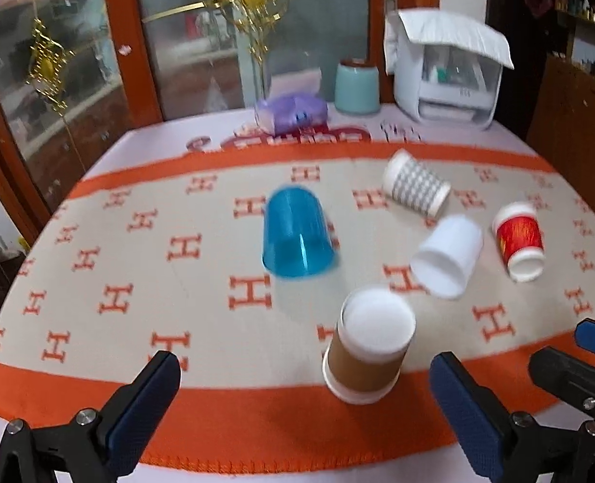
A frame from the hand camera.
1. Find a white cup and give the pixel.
(448, 257)
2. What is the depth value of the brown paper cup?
About 17.8cm.
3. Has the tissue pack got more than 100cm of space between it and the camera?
No.
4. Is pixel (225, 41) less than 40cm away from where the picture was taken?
No.
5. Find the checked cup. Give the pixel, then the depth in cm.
(419, 185), 36.5cm
